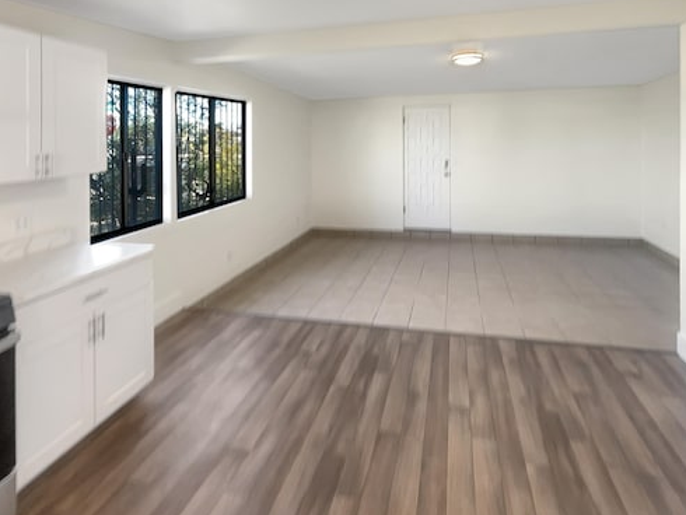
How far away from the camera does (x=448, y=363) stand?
3.93m

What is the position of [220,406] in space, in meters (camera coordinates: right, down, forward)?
(-0.73, 0.89, 3.20)

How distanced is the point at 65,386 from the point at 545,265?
6.24 m

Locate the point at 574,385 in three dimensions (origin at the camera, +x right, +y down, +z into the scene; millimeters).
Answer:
(1499, 832, 3560)

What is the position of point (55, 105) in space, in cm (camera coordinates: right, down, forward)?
(-158, -83, 292)

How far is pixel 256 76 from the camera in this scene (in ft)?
21.4

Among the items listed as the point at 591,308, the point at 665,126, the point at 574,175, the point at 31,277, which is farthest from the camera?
the point at 574,175

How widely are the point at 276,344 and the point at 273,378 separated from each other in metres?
0.65

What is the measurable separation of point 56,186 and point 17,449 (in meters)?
1.76

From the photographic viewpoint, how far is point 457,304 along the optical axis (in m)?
5.46

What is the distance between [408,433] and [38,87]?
8.81ft

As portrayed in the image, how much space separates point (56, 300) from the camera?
2.46 meters

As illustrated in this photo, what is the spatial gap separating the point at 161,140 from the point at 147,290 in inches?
79.2

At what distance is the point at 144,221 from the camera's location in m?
4.59

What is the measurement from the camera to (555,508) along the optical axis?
232 cm

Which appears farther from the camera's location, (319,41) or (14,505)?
(319,41)

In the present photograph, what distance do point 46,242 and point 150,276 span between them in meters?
0.69

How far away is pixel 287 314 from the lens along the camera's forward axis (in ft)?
16.7

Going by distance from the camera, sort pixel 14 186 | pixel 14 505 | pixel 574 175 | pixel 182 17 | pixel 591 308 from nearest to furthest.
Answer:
pixel 14 505, pixel 14 186, pixel 182 17, pixel 591 308, pixel 574 175

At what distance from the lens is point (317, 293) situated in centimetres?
583

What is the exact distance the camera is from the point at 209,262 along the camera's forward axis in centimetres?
557

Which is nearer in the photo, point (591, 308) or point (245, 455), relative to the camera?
point (245, 455)

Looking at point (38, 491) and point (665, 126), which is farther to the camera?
point (665, 126)
